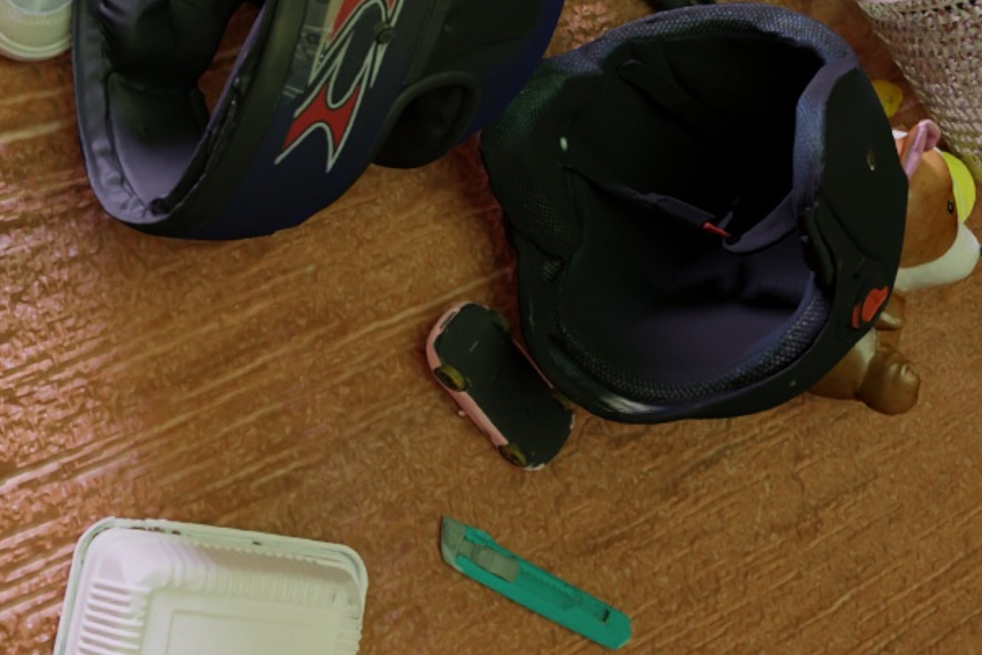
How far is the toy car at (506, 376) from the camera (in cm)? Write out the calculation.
Opposite edges: (440, 316), (559, 453)
Real size ~ 11.3 cm
Apparent size = sqrt((559 - 440)**2 + (453 - 316)**2) = 181 px
Focal length ~ 1500 px
Depth = focal length * real size / apparent size = 1500 * 11.3 / 181 = 93.6 cm
